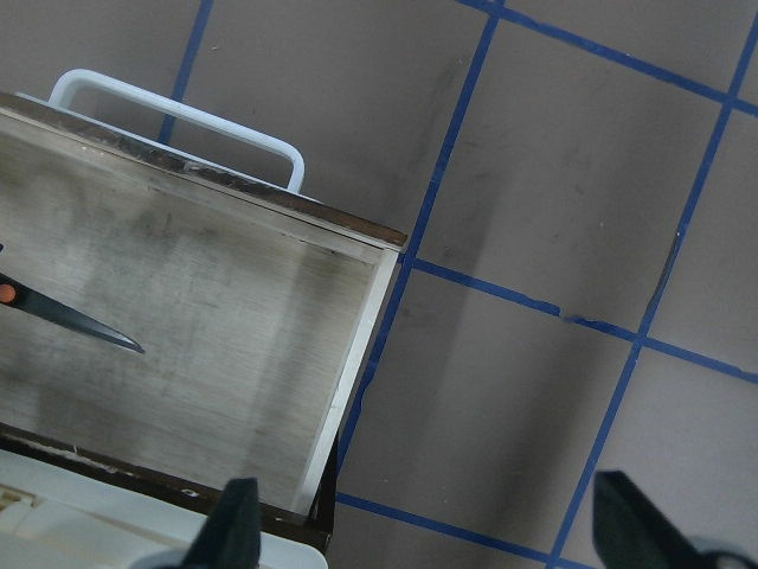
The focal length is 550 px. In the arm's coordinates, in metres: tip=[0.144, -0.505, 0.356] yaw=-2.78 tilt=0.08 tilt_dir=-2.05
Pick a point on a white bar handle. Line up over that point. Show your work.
White bar handle: at (75, 80)
Where the gripper would land: (374, 330)
Gap right in the picture ≈ -0.190 m
Gap up in the picture ≈ 0.185 m
Picture right, in the arm's axes = (cos(yaw), sin(yaw)) = (cos(-2.78), sin(-2.78)) = (-0.935, -0.354)
Picture up, in the arm's axes = (-sin(yaw), cos(yaw)) = (0.354, -0.935)
Move = gap right × picture right + gap up × picture up = -0.190 × (-0.935, -0.354) + 0.185 × (0.354, -0.935) = (0.243, -0.106) m
Target = tip + move = (0.144, -0.505) + (0.243, -0.106) = (0.387, -0.611) m
Length of the move = √(0.243² + (-0.106)²) = 0.265 m
Lined up already (within 0.02 m)? 0.265 ≥ 0.02, so no
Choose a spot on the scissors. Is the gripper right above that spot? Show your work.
Scissors: at (17, 295)
Where the gripper would land: (374, 330)
Gap right in the picture ≈ -0.197 m
Gap up in the picture ≈ 0.052 m
Picture right, in the arm's axes = (cos(yaw), sin(yaw)) = (cos(-2.78), sin(-2.78)) = (-0.935, -0.354)
Picture up, in the arm's axes = (-sin(yaw), cos(yaw)) = (0.354, -0.935)
Move = gap right × picture right + gap up × picture up = -0.197 × (-0.935, -0.354) + 0.052 × (0.354, -0.935) = (0.203, 0.021) m
Target = tip + move = (0.144, -0.505) + (0.203, 0.021) = (0.347, -0.484) m
Length of the move = √(0.203² + 0.021²) = 0.204 m
Lined up (within 0.02 m)? 0.204 ≥ 0.02, so no
